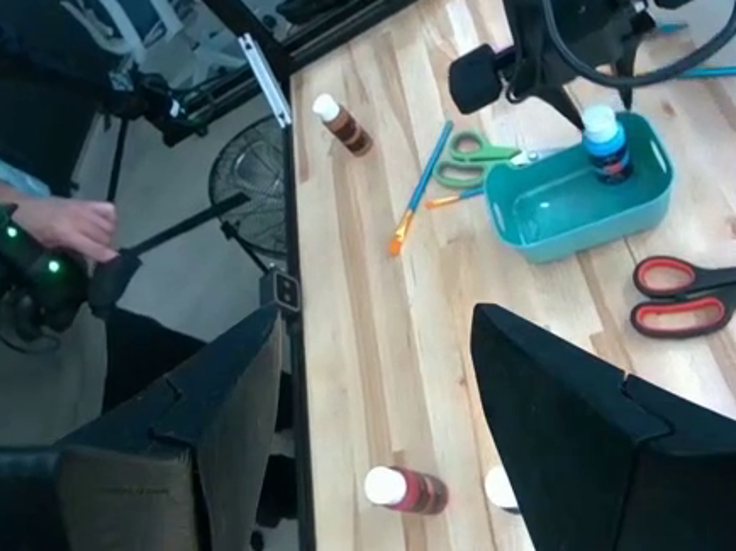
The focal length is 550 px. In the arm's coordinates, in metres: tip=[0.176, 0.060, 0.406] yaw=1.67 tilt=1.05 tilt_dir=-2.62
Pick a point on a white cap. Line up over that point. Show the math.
White cap: pixel (384, 482)
Spot straight below the gripper: (682, 507)
Offset right in the image ≈ -0.189 m
Offset up in the image ≈ 0.021 m
Image right, in the arm's axes = (cos(yaw), sin(yaw)) = (cos(1.67), sin(1.67)) = (-0.099, 0.995)
Image up, in the arm's axes = (-sin(yaw), cos(yaw)) = (-0.995, -0.099)
Move = offset right * image right + offset up * image up = -0.189 * (-0.099, 0.995) + 0.021 * (-0.995, -0.099) = (-0.002, -0.190) m
Target = tip + move = (0.176, 0.060) + (-0.002, -0.190) = (0.174, -0.130) m
Length of the move = sqrt((-0.002)^2 + (-0.190)^2) = 0.190 m
Lined up to begin with (within 0.02 m)? 0.190 >= 0.02, so no
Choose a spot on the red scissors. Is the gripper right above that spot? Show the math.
Red scissors: pixel (694, 304)
Spot straight below the gripper: (682, 507)
Offset right in the image ≈ 0.052 m
Offset up in the image ≈ 0.147 m
Image right, in the arm's axes = (cos(yaw), sin(yaw)) = (cos(1.67), sin(1.67)) = (-0.099, 0.995)
Image up, in the arm's axes = (-sin(yaw), cos(yaw)) = (-0.995, -0.099)
Move = offset right * image right + offset up * image up = 0.052 * (-0.099, 0.995) + 0.147 * (-0.995, -0.099) = (-0.151, 0.037) m
Target = tip + move = (0.176, 0.060) + (-0.151, 0.037) = (0.025, 0.097) m
Length of the move = sqrt((-0.151)^2 + 0.037^2) = 0.155 m
Lined up (within 0.02 m)? 0.155 >= 0.02, so no
